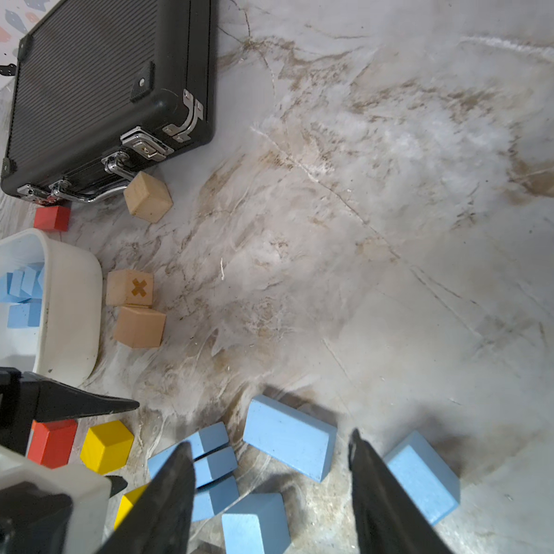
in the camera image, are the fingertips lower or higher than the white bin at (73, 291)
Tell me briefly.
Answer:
The fingertips are lower in the camera image.
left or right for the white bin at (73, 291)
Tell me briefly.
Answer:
Going by the photo, left.
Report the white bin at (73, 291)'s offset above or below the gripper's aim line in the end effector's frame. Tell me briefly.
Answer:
You'd move 63 mm down.
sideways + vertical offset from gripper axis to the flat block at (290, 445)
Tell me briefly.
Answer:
Go 10 mm right and 93 mm down.
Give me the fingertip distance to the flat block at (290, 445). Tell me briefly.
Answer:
Approximately 119 mm.
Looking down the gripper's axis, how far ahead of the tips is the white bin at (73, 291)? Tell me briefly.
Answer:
About 211 mm, forward only.
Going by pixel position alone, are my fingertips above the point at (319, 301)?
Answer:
No.
